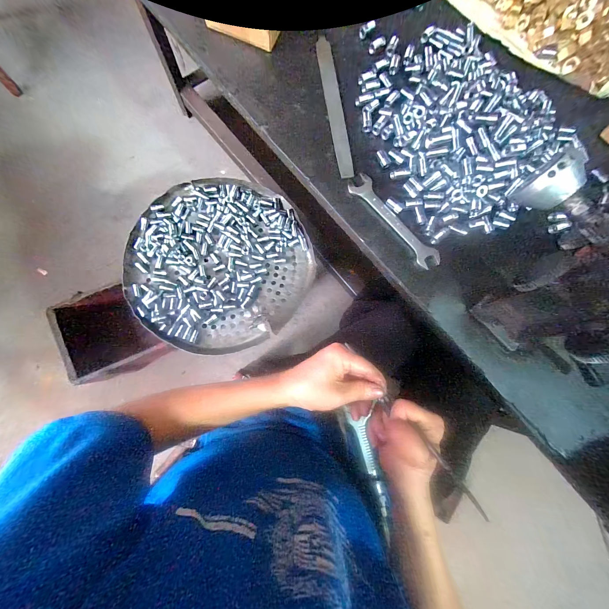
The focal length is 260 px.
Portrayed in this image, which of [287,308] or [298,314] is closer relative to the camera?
[287,308]

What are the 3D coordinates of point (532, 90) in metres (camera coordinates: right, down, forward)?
(0.378, -0.354, 0.429)

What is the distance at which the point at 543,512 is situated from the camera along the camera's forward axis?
1.06 metres

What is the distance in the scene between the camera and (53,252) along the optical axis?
3.224 ft

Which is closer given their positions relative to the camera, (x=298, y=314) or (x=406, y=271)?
(x=406, y=271)

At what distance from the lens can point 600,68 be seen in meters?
0.45

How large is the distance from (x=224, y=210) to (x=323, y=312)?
1.676 feet

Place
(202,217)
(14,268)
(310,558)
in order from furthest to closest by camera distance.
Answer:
1. (14,268)
2. (202,217)
3. (310,558)

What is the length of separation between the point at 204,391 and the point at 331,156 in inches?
14.96

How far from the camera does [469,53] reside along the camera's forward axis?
0.45m

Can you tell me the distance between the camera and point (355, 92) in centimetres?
42.0

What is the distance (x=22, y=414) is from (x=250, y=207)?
1.11 metres

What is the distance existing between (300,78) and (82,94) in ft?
3.90

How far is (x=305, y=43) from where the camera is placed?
433mm

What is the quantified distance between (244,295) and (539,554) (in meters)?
1.57

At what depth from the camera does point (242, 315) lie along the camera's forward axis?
1.824 feet

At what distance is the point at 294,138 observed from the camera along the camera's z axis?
408 mm

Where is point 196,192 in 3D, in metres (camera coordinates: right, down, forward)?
(-0.243, -0.252, 0.584)

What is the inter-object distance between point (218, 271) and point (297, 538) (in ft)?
1.59

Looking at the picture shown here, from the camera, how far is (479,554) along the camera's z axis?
1168mm

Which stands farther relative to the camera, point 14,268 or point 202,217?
point 14,268

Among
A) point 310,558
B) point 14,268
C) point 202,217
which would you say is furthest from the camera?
point 14,268

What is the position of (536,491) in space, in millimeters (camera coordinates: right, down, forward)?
(967, 779, 1080)
